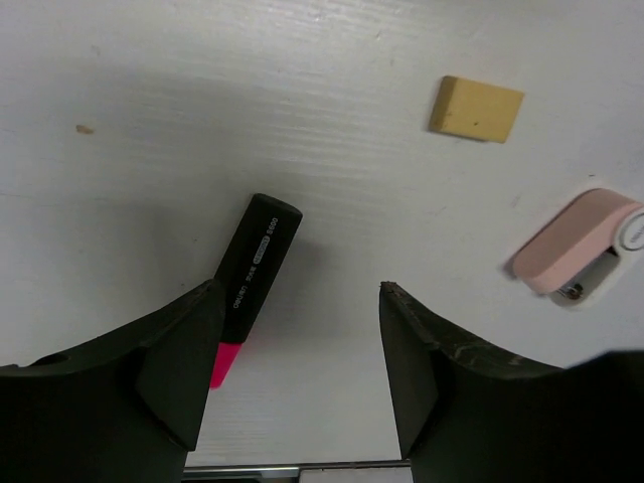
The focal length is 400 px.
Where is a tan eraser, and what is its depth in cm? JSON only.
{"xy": [478, 110], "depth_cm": 16.4}
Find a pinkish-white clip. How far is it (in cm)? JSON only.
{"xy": [579, 243], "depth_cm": 19.2}
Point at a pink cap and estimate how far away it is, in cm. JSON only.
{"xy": [224, 363], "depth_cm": 19.9}
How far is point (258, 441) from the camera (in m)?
0.250
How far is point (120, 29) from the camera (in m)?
0.141
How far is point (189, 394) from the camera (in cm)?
11.0
